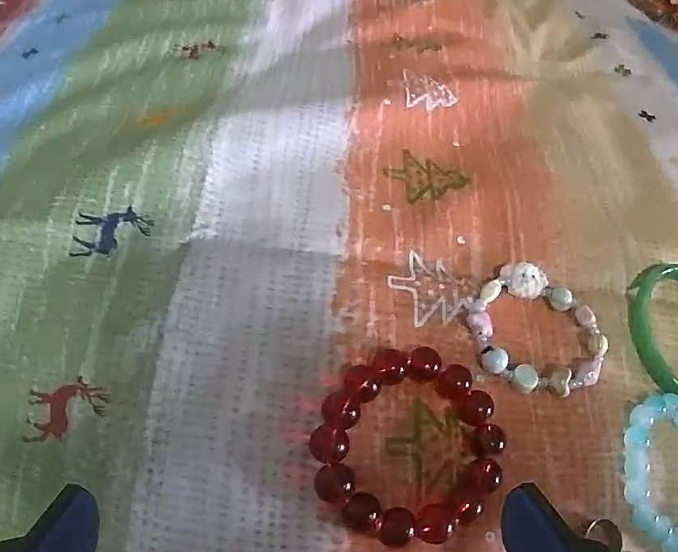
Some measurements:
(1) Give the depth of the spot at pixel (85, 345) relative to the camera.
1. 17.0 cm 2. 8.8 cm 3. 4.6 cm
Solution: 1. 17.0 cm
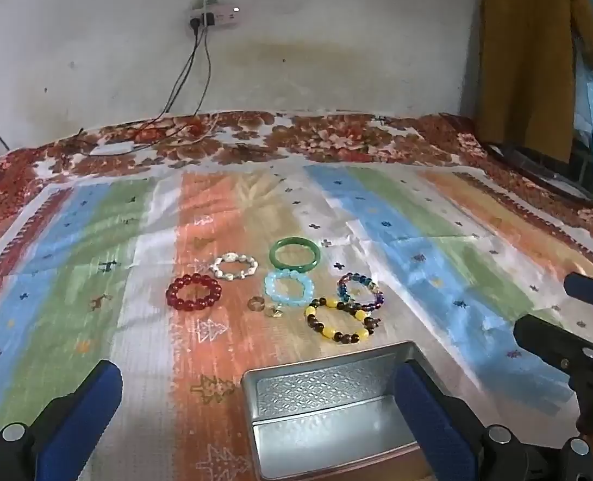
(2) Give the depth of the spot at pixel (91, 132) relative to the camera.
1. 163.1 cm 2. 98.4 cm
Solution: 2. 98.4 cm
